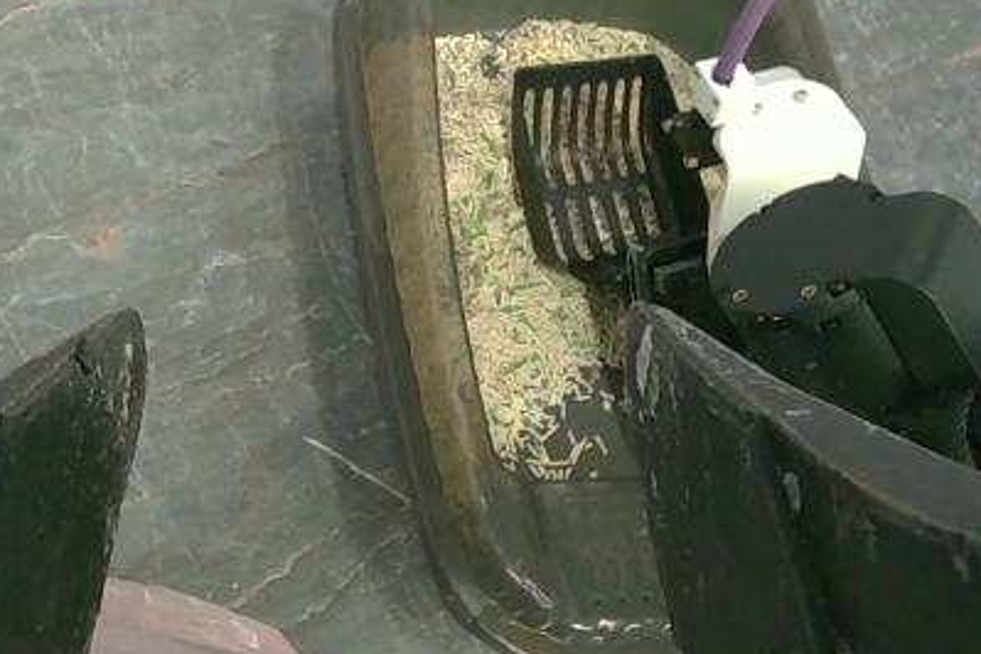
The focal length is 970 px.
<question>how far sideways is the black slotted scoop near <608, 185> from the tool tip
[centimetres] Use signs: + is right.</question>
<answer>11.7</answer>
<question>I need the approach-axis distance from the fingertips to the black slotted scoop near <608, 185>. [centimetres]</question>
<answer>26.1</answer>
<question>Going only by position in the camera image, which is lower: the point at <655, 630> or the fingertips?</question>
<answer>the point at <655, 630></answer>
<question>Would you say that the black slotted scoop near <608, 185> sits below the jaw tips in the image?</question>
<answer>no</answer>
